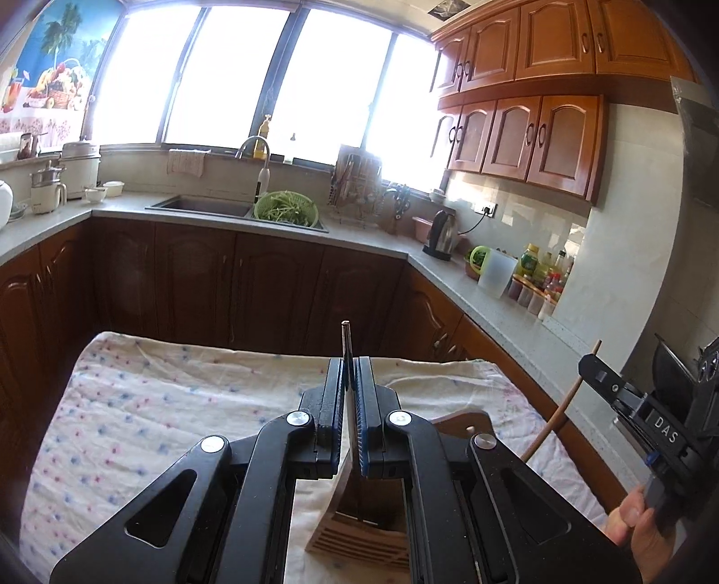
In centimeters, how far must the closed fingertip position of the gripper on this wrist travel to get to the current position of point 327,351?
122.2

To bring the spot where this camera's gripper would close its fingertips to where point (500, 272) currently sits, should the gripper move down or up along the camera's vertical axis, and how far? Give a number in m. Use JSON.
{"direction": "up", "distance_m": 0.115}

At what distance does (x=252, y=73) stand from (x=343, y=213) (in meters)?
1.128

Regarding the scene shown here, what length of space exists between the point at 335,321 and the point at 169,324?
30.91 inches

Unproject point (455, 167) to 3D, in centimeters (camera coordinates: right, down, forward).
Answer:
(58.9, -68.0, 129.2)

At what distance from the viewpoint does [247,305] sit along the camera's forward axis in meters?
1.138

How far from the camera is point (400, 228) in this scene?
154.1 centimetres

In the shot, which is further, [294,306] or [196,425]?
[294,306]

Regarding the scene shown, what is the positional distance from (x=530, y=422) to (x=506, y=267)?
64.2 cm

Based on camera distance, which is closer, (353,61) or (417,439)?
(417,439)

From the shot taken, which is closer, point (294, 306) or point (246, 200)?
point (294, 306)

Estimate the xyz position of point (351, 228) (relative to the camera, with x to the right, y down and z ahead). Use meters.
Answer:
(0.027, -0.330, 1.355)

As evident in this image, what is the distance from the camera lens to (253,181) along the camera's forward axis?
137.8 cm

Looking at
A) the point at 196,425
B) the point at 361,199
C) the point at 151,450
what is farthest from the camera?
the point at 361,199

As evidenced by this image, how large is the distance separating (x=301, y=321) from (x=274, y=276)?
0.806ft

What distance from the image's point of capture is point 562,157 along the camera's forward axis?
26.37 inches

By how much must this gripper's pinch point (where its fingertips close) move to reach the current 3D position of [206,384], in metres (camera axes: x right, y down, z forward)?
(-0.193, 0.089, 0.206)

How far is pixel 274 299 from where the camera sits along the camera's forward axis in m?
1.152

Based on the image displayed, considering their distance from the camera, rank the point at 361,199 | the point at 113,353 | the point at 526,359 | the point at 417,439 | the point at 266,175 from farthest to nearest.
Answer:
the point at 361,199 > the point at 266,175 > the point at 526,359 > the point at 113,353 > the point at 417,439

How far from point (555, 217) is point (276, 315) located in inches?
53.08

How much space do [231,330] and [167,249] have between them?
465 millimetres

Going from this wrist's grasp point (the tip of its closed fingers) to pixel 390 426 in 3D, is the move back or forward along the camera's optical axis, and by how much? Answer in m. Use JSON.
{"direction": "back", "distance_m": 0.055}

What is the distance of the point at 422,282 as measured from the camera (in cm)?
104.1

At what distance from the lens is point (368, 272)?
1.182 metres

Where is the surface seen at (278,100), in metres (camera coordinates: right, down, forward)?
(-0.414, -1.192, 1.366)

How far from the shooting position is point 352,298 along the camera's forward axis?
122.2 cm

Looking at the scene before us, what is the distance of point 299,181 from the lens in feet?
4.737
